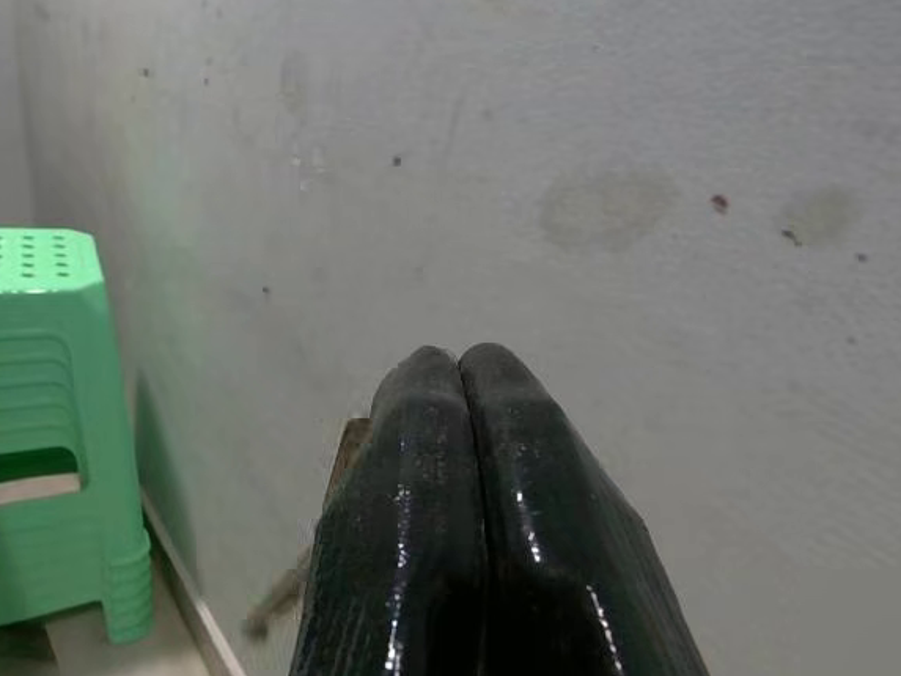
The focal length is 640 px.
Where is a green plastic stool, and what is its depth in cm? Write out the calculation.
Position in the image: (36, 554)
Opposite edges: (23, 230), (23, 620)
Size in pixels = 620 - 230 = 390 px
Actual size ~ 53.8 cm
Distance = focal length * actual size / size in pixels = 640 * 53.8 / 390 = 88.3 cm
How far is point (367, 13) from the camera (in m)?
0.459
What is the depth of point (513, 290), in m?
0.378
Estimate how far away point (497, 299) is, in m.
0.388
